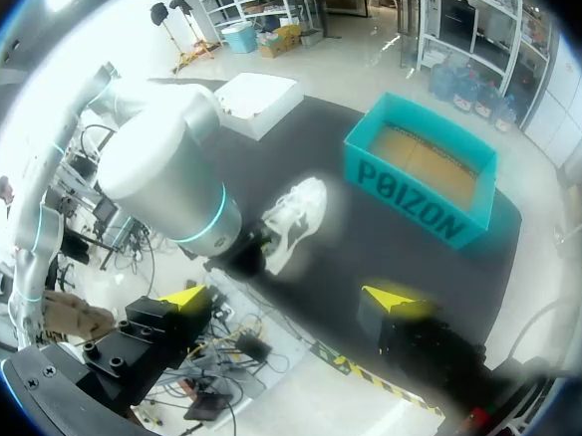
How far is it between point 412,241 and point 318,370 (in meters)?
1.01

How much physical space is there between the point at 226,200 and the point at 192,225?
57 mm

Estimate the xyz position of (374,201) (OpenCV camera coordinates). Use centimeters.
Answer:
(23.3, -4.5, 55.7)

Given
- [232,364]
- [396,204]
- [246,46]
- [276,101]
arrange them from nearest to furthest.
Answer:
[396,204]
[276,101]
[232,364]
[246,46]

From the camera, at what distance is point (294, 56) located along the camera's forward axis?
2.48 metres

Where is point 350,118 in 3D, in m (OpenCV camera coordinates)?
(0.220, -0.365, 0.694)

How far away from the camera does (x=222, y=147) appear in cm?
77.7

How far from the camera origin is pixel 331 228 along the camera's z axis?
555 mm

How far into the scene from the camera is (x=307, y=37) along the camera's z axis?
2.38m

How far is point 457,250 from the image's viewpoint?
1.447 feet

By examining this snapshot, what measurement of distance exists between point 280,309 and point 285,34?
139.16 inches

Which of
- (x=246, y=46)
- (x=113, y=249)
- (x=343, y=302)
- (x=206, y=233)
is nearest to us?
(x=206, y=233)

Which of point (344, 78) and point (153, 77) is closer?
point (344, 78)

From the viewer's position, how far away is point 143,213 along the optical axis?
14.9 cm

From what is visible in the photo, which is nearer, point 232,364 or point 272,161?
point 272,161

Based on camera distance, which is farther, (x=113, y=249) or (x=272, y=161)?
(x=113, y=249)

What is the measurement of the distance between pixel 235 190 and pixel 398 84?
7.627ft

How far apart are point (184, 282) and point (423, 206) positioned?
1.59m

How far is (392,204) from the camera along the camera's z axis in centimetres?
52.6

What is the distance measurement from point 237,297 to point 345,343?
2.938 feet

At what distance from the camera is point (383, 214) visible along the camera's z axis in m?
0.54

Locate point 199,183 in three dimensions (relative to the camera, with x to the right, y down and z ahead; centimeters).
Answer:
(-8.5, -3.2, 18.1)

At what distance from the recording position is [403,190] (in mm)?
447
